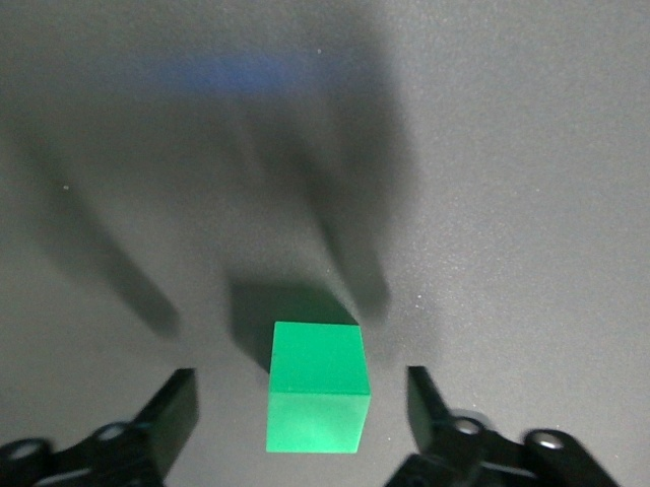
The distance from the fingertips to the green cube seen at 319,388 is 3.9 cm.
